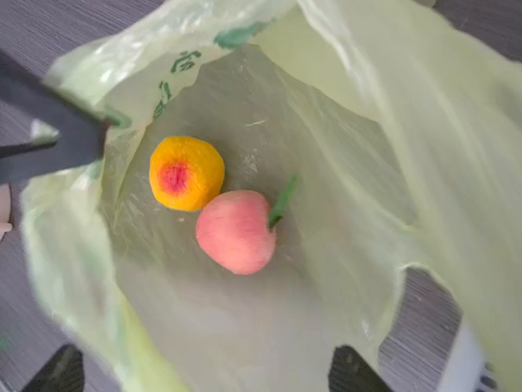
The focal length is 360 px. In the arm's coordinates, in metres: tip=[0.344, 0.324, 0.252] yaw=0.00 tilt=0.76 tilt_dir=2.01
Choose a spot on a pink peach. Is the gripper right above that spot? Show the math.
Pink peach: pixel (233, 235)
Where the gripper would land: (321, 277)
Gap right in the picture: about -0.059 m
Gap up in the picture: about 0.033 m
Picture right, in the arm's axes = (cos(yaw), sin(yaw)) = (cos(0.00), sin(0.00)) = (1.000, 0.000)
Picture up, in the arm's axes = (-sin(yaw), cos(yaw)) = (0.000, 1.000)
Move = gap right * picture right + gap up * picture up = -0.059 * (1.000, 0.000) + 0.033 * (0.000, 1.000) = (-0.059, 0.033) m
Target = tip + move = (0.344, 0.324) + (-0.059, 0.033) = (0.285, 0.357) m
Length of the move = sqrt((-0.059)^2 + 0.033^2) = 0.068 m
Lined up (within 0.02 m)? 0.068 >= 0.02, so no
